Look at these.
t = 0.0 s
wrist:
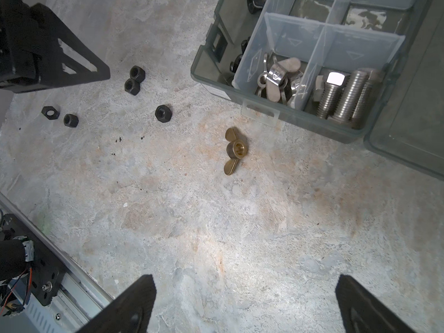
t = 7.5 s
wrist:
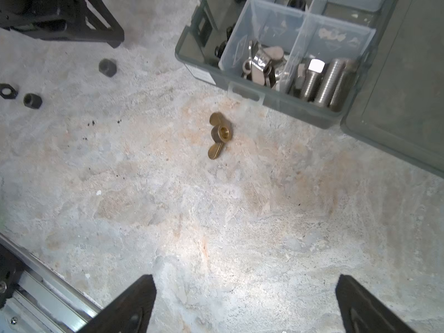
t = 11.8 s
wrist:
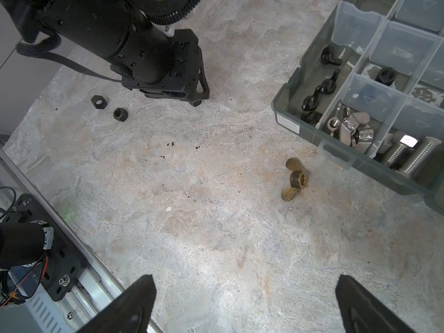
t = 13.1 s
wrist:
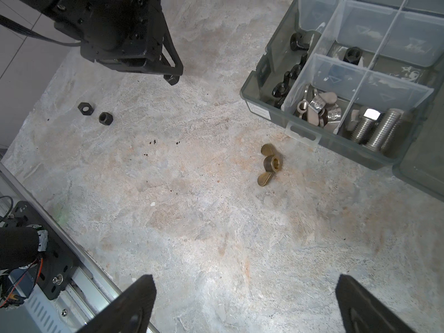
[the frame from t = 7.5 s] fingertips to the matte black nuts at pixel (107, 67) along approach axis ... 27cm.
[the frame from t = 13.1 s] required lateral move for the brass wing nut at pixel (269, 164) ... Right.
